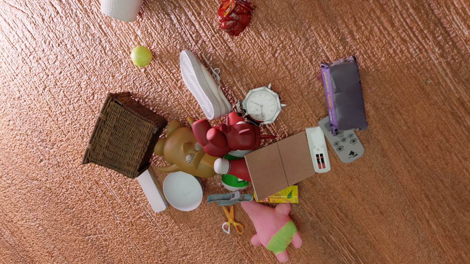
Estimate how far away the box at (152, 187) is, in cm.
122.1
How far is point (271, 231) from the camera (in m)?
1.03
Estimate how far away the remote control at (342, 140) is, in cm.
96.3
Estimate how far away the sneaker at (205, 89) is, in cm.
103.0
